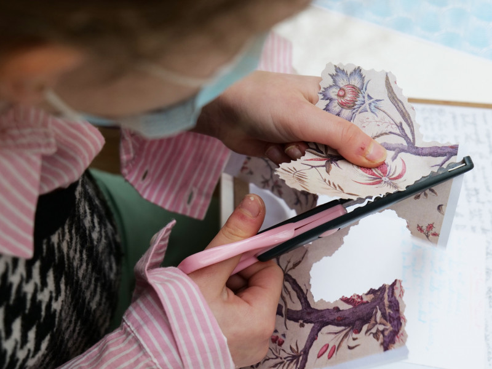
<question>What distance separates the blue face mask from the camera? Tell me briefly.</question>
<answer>The blue face mask is at a depth of 324 millimeters.</answer>
